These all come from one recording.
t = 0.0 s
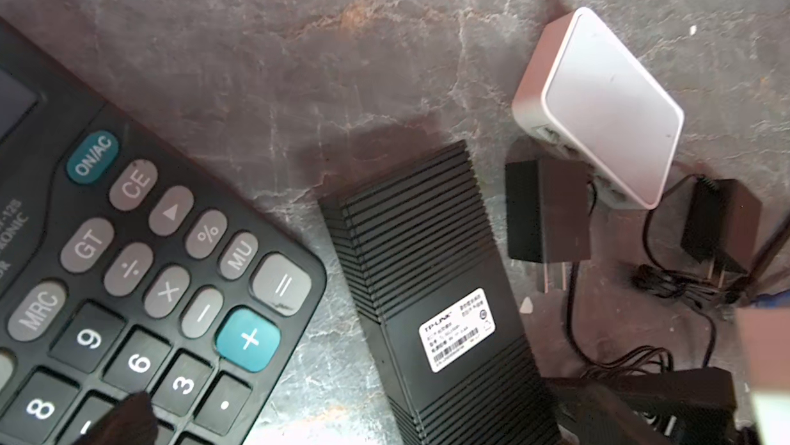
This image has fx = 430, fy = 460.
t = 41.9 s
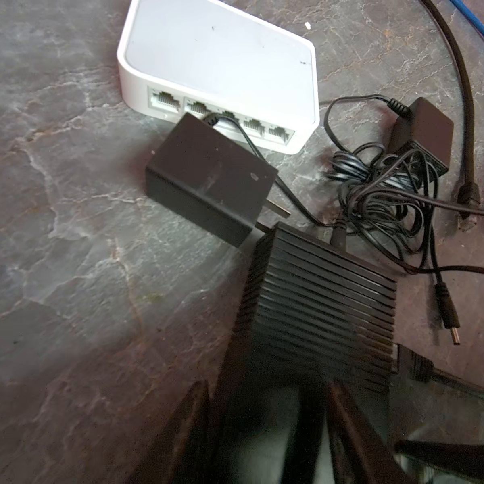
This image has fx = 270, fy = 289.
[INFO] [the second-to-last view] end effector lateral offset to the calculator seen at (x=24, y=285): left: 10.0 centimeters
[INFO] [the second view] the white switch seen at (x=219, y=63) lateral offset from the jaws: left: 2.3 centimeters
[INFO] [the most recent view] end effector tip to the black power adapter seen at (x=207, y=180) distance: 8.1 centimeters
